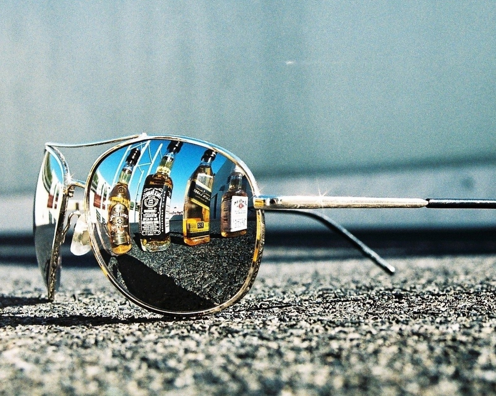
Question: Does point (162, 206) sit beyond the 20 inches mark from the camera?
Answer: Nope

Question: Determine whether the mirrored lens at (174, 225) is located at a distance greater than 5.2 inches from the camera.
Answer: Yep

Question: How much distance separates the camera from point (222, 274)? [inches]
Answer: Roughly 8.3 inches from the viewpoint.

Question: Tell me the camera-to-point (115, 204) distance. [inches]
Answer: Approximately 8.7 inches.

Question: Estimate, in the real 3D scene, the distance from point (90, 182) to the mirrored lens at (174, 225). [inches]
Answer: Just about 1.3 inches.

